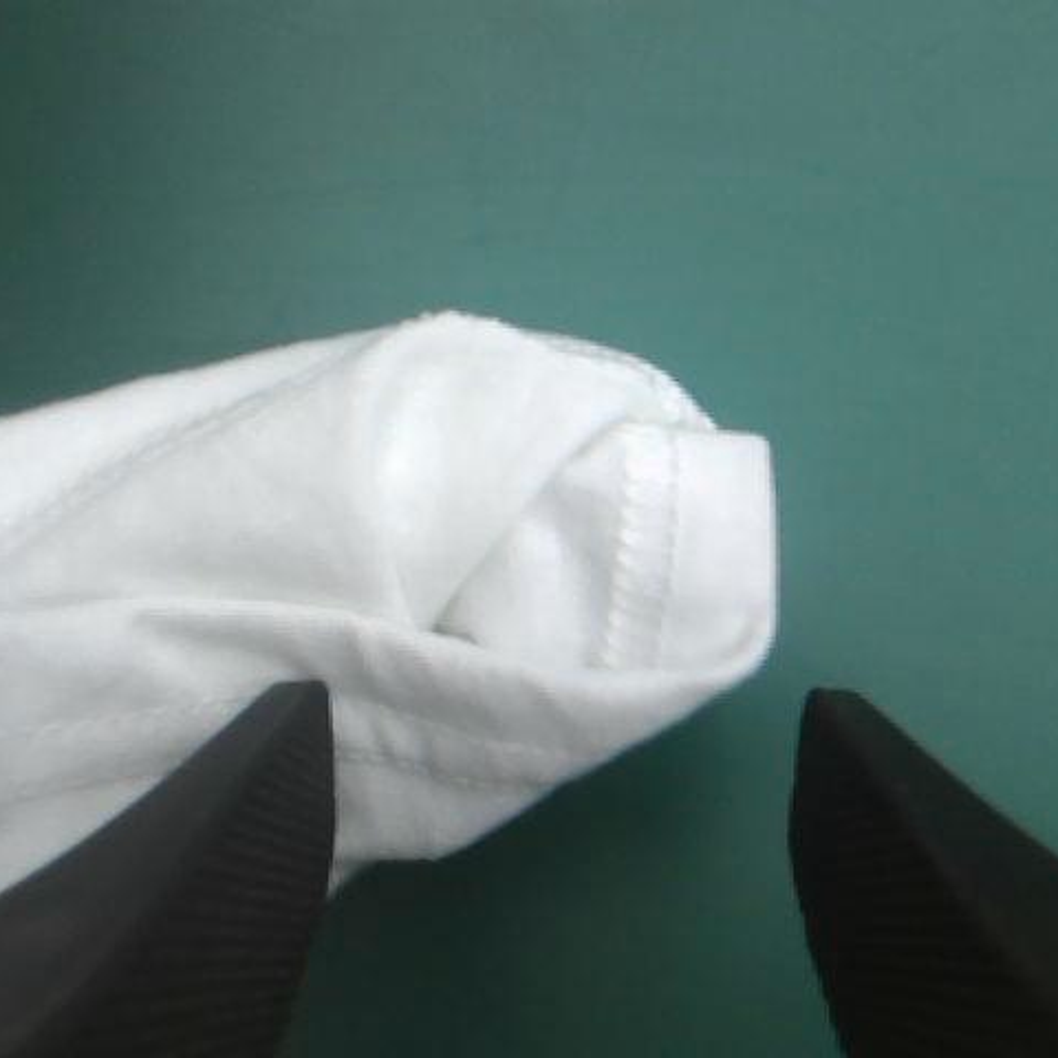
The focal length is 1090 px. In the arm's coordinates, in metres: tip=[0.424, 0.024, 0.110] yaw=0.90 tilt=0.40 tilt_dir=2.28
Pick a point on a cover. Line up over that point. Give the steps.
Cover: at (534, 530)
Spot straight below the gripper: (563, 757)
Gap right in the image ≈ -0.004 m
Gap up in the image ≈ 0.026 m
Image right, in the arm's axes = (cos(yaw), sin(yaw)) = (cos(0.90), sin(0.90)) = (0.622, 0.783)
Image up, in the arm's axes = (-sin(yaw), cos(yaw)) = (-0.783, 0.622)
Move = gap right × image right + gap up × image up = -0.004 × (0.622, 0.783) + 0.026 × (-0.783, 0.622) = (-0.023, 0.013) m
New position = tip + move = (0.424, 0.024) + (-0.023, 0.013) = (0.401, 0.037) m
Length of the move = √((-0.023)² + 0.013²) = 0.026 m
Already lined up (within 0.02 m)? 0.026 ≥ 0.02, so no
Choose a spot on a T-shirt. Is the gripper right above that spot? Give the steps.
T-shirt: at (292, 530)
Spot straight below the gripper: (563, 757)
Gap right in the image ≈ -0.033 m
Gap up in the image ≈ 0.025 m
Image right, in the arm's axes = (cos(yaw), sin(yaw)) = (cos(0.90), sin(0.90)) = (0.622, 0.783)
Image up, in the arm's axes = (-sin(yaw), cos(yaw)) = (-0.783, 0.622)
Move = gap right × image right + gap up × image up = -0.033 × (0.622, 0.783) + 0.025 × (-0.783, 0.622) = (-0.040, -0.010) m
New position = tip + move = (0.424, 0.024) + (-0.040, -0.010) = (0.384, 0.014) m
Length of the move = √((-0.040)² + (-0.010)²) = 0.041 m
Lined up (within 0.02 m)? 0.041 ≥ 0.02, so no
